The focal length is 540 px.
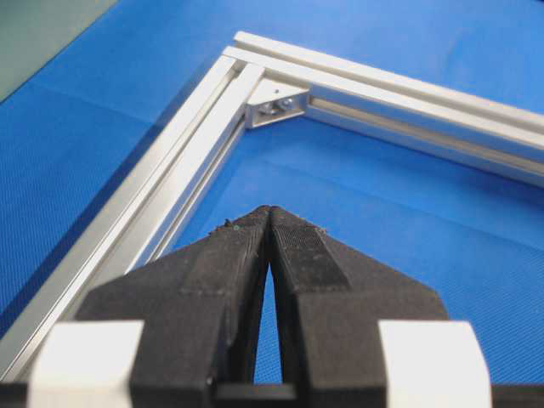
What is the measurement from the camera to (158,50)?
14.61 inches

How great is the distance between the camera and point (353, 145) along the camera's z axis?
1.065 ft

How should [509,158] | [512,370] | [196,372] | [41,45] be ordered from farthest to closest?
[41,45]
[509,158]
[512,370]
[196,372]

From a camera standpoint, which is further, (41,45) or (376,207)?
(41,45)

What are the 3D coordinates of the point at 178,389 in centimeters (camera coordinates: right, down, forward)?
(-0.9, 2.1, 6.1)

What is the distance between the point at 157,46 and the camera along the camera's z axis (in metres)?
0.375

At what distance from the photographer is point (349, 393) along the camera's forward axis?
6.1cm

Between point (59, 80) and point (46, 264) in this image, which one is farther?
point (59, 80)

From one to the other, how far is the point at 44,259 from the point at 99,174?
0.058m

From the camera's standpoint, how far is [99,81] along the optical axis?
34.5 cm

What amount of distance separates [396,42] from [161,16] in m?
0.175

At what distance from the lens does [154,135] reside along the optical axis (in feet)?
1.036

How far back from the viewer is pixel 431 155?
32.5 centimetres

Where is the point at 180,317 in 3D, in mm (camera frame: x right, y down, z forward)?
(-11, 15, 72)

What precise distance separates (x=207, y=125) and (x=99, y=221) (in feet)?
0.274

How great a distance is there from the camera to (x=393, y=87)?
32.3 centimetres

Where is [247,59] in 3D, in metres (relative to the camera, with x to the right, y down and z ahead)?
(-0.009, -0.084, 0.324)

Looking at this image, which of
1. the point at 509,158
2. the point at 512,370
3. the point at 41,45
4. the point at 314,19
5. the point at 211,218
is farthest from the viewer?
the point at 314,19

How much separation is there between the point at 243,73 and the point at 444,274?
0.158 m

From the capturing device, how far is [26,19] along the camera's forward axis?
0.385 meters

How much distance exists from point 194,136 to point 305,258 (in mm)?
194

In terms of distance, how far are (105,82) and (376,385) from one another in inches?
12.57

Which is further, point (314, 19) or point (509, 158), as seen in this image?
point (314, 19)
